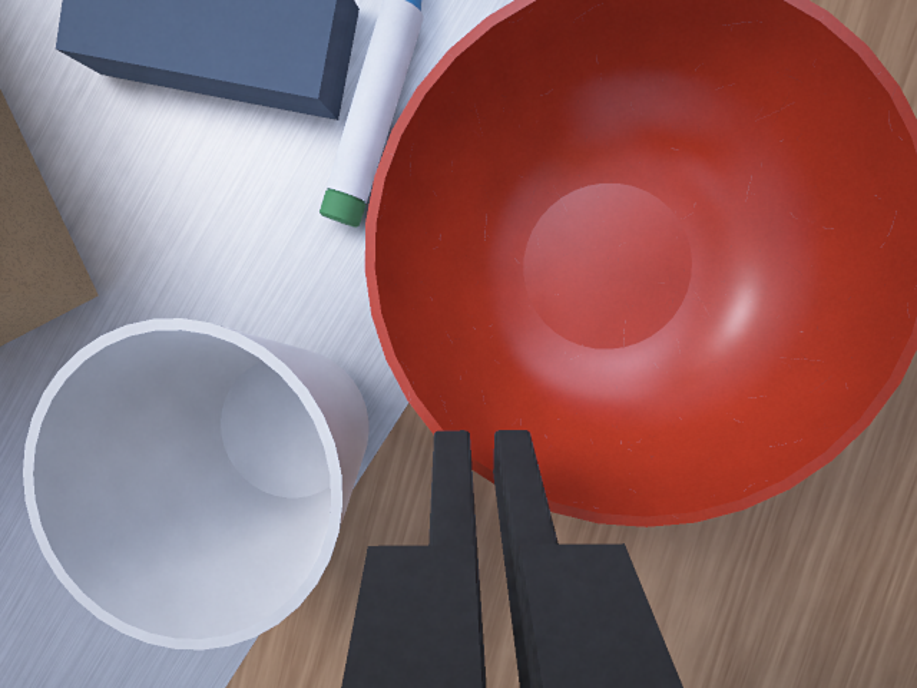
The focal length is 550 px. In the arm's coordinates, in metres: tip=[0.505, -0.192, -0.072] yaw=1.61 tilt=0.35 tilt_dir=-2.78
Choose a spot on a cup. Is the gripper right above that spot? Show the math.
Cup: at (192, 479)
Where the gripper would land: (486, 429)
Gap right in the image ≈ -0.107 m
Gap up in the image ≈ -0.023 m
Image right, in the arm's axes = (cos(yaw), sin(yaw)) = (cos(1.61), sin(1.61)) = (-0.039, 0.999)
Image up, in the arm's axes = (-sin(yaw), cos(yaw)) = (-0.999, -0.039)
Move = gap right × image right + gap up × image up = -0.107 × (-0.039, 0.999) + (-0.023) × (-0.999, -0.039) = (0.027, -0.106) m
Goal = tip + move = (0.505, -0.192) + (0.027, -0.106) = (0.532, -0.298) m
Distance to move = √(0.027² + (-0.106)²) = 0.109 m
Lined up (within 0.02 m)? 0.109 ≥ 0.02, so no
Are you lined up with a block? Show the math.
Block: at (219, 48)
Where the gripper would land: (486, 429)
Gap right in the image ≈ -0.093 m
Gap up in the image ≈ 0.129 m
Image right, in the arm's axes = (cos(yaw), sin(yaw)) = (cos(1.61), sin(1.61)) = (-0.039, 0.999)
Image up, in the arm's axes = (-sin(yaw), cos(yaw)) = (-0.999, -0.039)
Move = gap right × image right + gap up × image up = -0.093 × (-0.039, 0.999) + 0.129 × (-0.999, -0.039) = (-0.125, -0.098) m
Goal = tip + move = (0.505, -0.192) + (-0.125, -0.098) = (0.380, -0.290) m
Distance to move = √((-0.125)² + (-0.098)²) = 0.159 m
Lined up (within 0.02 m)? 0.159 ≥ 0.02, so no
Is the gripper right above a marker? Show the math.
Marker: at (371, 111)
Where the gripper would land: (486, 429)
Gap right in the image ≈ -0.041 m
Gap up in the image ≈ 0.109 m
Image right, in the arm's axes = (cos(yaw), sin(yaw)) = (cos(1.61), sin(1.61)) = (-0.039, 0.999)
Image up, in the arm's axes = (-sin(yaw), cos(yaw)) = (-0.999, -0.039)
Move = gap right × image right + gap up × image up = -0.041 × (-0.039, 0.999) + 0.109 × (-0.999, -0.039) = (-0.107, -0.045) m
Goal = tip + move = (0.505, -0.192) + (-0.107, -0.045) = (0.398, -0.237) m
Distance to move = √((-0.107)² + (-0.045)²) = 0.116 m
Lined up (within 0.02 m)? 0.116 ≥ 0.02, so no
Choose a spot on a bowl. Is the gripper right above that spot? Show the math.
Bowl: at (651, 248)
Where the gripper would land: (486, 429)
Gap right in the image ≈ 0.058 m
Gap up in the image ≈ 0.060 m
Image right, in the arm's axes = (cos(yaw), sin(yaw)) = (cos(1.61), sin(1.61)) = (-0.039, 0.999)
Image up, in the arm's axes = (-sin(yaw), cos(yaw)) = (-0.999, -0.039)
Move = gap right × image right + gap up × image up = 0.058 × (-0.039, 0.999) + 0.060 × (-0.999, -0.039) = (-0.062, 0.056) m
Goal = tip + move = (0.505, -0.192) + (-0.062, 0.056) = (0.443, -0.136) m
Distance to move = √((-0.062)² + 0.056²) = 0.084 m
Lined up (within 0.02 m)? 0.084 ≥ 0.02, so no
